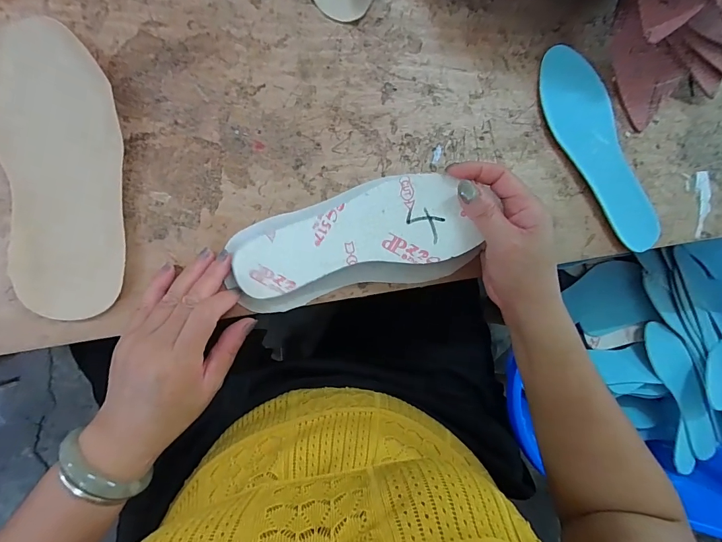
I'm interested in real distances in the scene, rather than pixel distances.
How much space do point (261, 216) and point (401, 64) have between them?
0.199 metres

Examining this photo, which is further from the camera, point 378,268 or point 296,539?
point 378,268

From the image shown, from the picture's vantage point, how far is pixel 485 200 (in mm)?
286

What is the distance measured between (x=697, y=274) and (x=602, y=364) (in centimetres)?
22.8

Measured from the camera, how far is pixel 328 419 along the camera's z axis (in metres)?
0.326

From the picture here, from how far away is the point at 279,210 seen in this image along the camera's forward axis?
1.070ft

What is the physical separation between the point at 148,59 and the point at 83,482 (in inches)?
13.40

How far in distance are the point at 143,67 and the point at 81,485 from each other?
0.335 m

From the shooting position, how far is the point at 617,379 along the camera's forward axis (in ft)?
1.911

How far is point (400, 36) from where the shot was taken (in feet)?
1.173

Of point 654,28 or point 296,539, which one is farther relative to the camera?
point 654,28

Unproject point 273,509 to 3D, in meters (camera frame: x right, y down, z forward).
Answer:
(-0.053, 0.145, 0.225)

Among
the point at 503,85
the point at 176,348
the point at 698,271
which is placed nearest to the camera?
the point at 176,348

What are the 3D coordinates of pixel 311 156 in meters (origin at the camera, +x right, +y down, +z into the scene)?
(-0.045, -0.104, 0.335)

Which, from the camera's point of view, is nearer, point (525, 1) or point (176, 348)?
point (176, 348)

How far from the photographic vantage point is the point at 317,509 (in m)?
0.222

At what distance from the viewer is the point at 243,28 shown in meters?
0.334

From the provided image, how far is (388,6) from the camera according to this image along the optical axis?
1.169 ft

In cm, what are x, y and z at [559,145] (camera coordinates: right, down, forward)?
(20.0, -12.6, 37.2)

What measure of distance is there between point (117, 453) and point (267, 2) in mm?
395

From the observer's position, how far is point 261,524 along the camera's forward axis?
0.701ft

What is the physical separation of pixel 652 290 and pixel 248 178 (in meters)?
0.614

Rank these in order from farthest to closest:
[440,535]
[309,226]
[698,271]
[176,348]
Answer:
[698,271] > [309,226] > [176,348] > [440,535]
